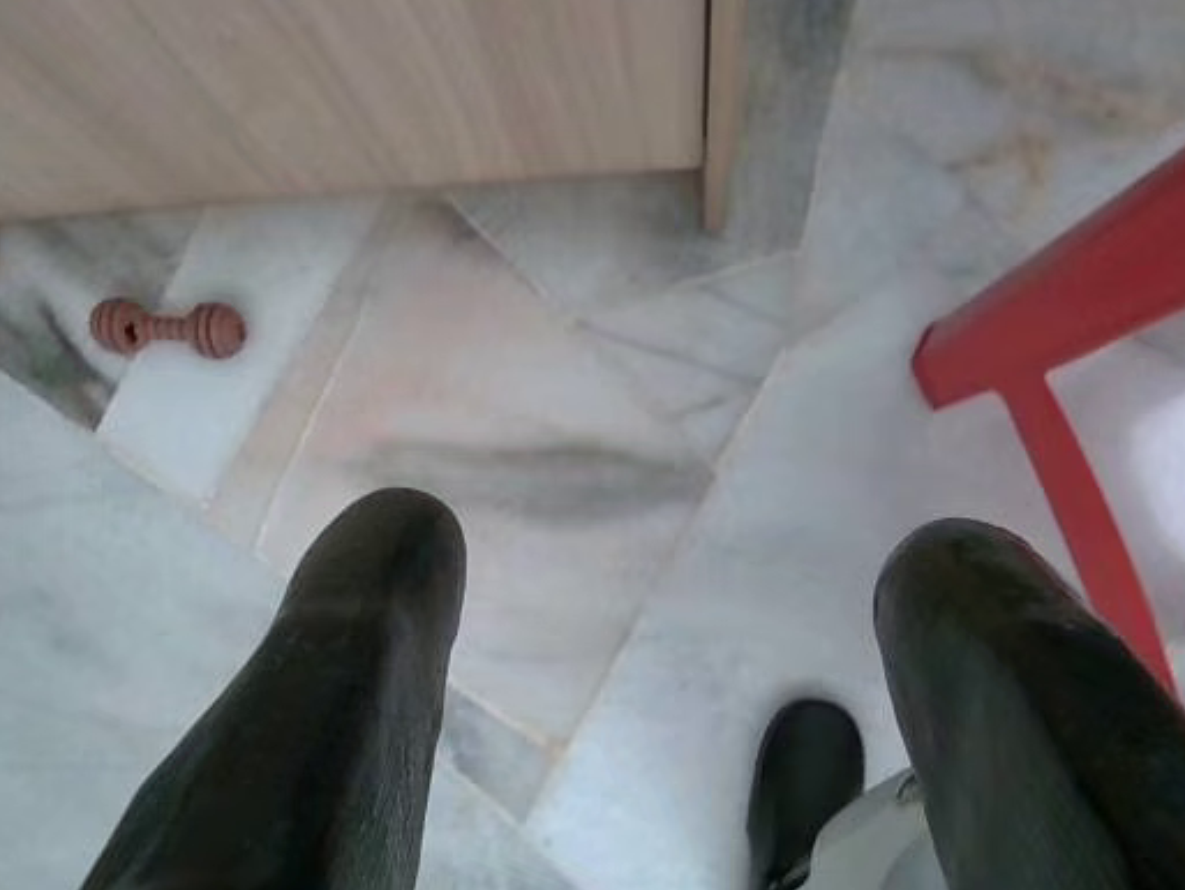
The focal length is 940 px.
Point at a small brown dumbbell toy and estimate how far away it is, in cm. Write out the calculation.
Position in the image: (169, 327)
Edge pixels: (91, 327), (245, 331)
Span in pixels = √((245 − 91)² + (331 − 327)²) = 154 px
Real span ≈ 11.5 cm
Depth = focal length × real span ÷ span in pixels = 940 × 11.5 ÷ 154 = 70.2 cm
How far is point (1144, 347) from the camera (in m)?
0.636
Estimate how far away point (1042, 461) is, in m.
0.527
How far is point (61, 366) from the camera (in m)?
0.706
